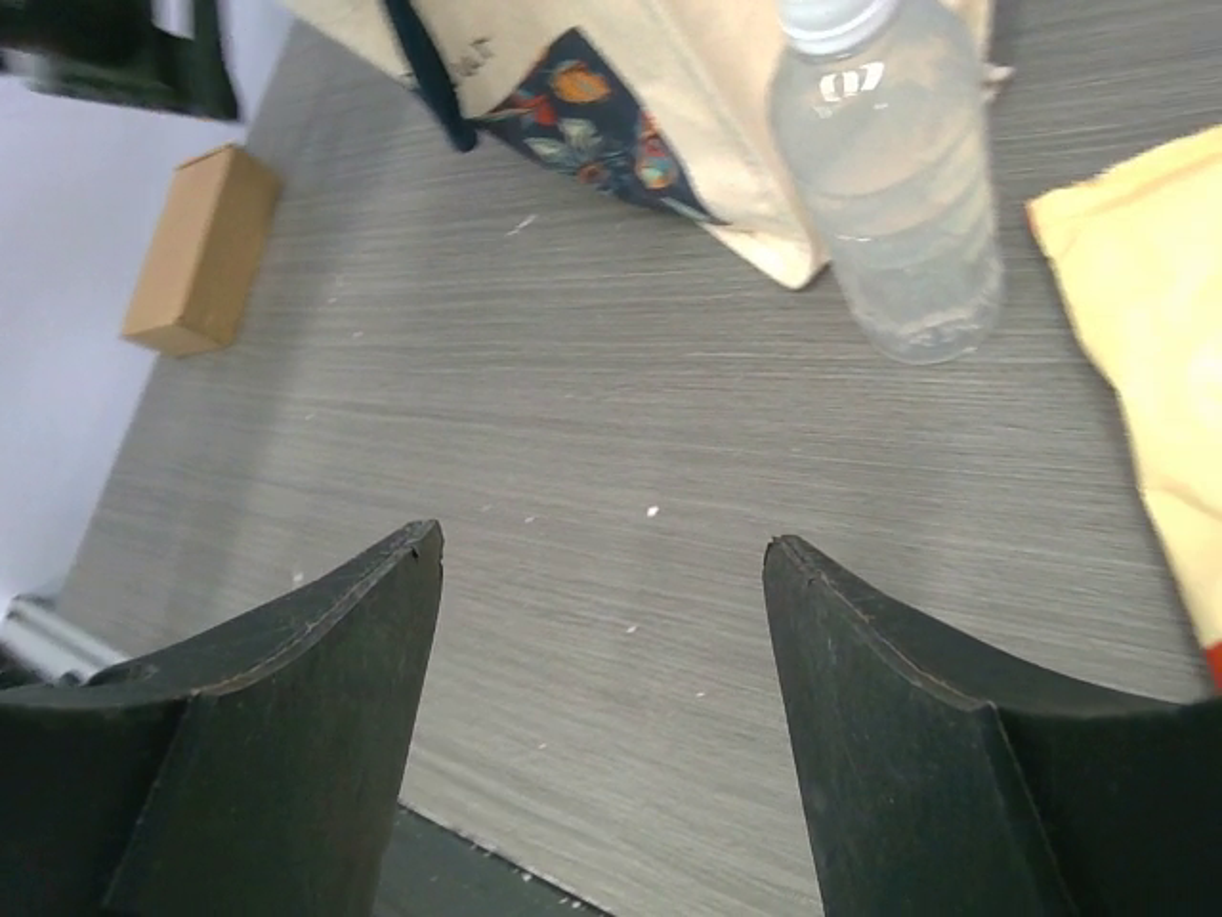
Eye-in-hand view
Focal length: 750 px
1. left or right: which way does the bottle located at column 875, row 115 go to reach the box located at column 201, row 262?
Left.
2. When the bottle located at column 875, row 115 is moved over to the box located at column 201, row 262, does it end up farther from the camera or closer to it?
Farther.
